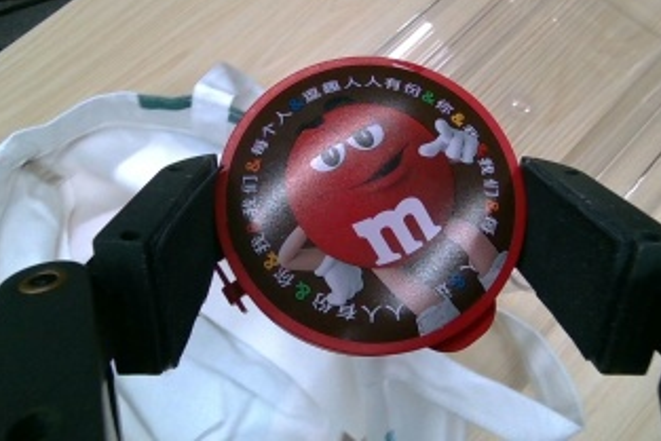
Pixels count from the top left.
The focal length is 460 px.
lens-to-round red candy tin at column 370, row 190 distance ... 9.2 cm
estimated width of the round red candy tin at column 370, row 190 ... 6.2 cm
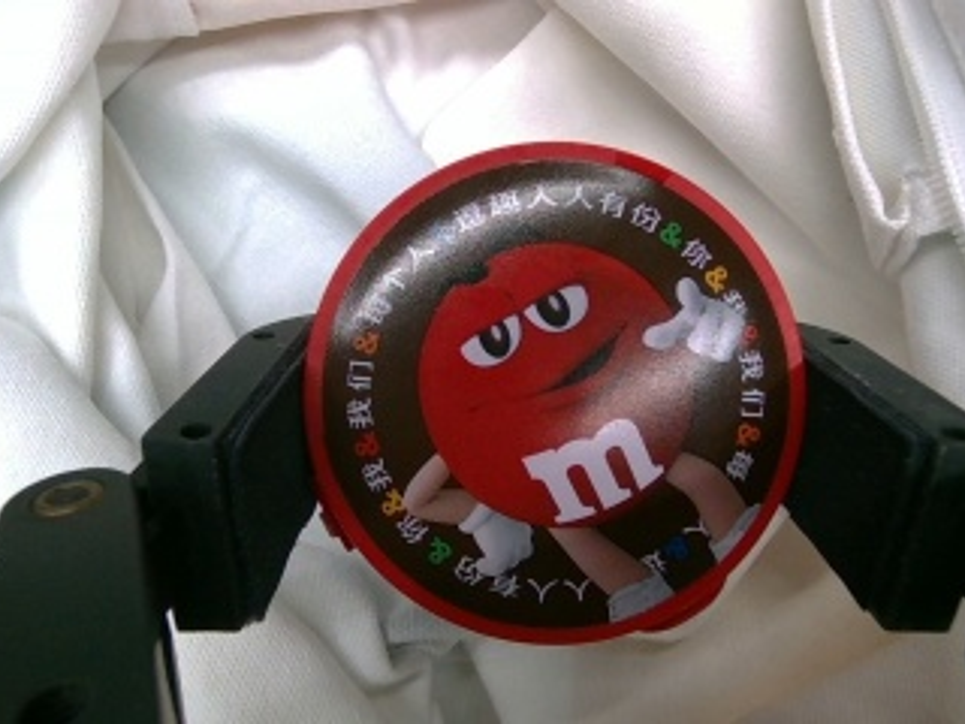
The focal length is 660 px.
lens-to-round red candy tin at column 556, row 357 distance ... 7.5 cm
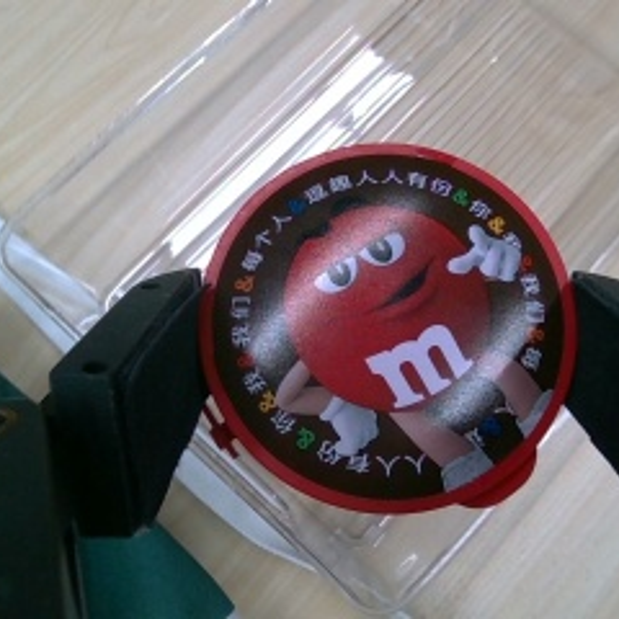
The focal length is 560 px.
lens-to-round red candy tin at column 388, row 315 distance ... 9.0 cm
